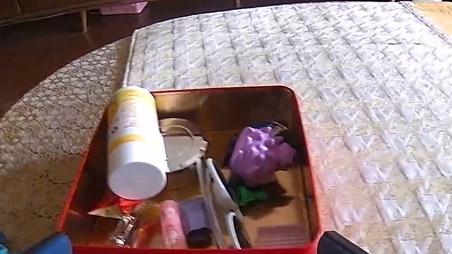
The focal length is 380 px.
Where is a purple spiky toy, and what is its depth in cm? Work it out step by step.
Location: (260, 152)
Edges: (238, 136), (275, 171)
Apparent size = sqrt((275 - 238)^2 + (171 - 136)^2) = 51 px
True size: about 4.3 cm
Distance = focal length * true size / apparent size = 380 * 4.3 / 51 = 32.0 cm
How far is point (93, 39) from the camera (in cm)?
180.6
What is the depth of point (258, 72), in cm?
49.7
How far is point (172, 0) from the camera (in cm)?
200.7
